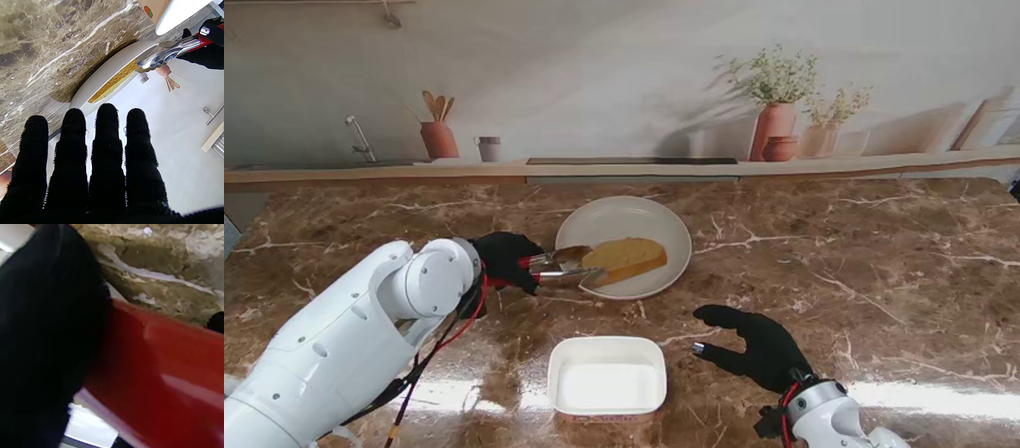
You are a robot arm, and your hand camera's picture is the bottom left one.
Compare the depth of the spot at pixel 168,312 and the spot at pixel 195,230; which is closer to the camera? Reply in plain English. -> The closer one is the spot at pixel 195,230.
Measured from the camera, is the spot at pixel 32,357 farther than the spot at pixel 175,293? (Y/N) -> N
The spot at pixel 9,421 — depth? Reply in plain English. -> That's 2.6 in.
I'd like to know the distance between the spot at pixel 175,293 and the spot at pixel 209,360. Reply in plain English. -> It comes to 5.1 in.
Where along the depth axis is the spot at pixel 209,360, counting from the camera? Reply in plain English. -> I'd say 3.4 in.
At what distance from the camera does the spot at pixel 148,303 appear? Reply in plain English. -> The spot at pixel 148,303 sits about 9.1 in away.
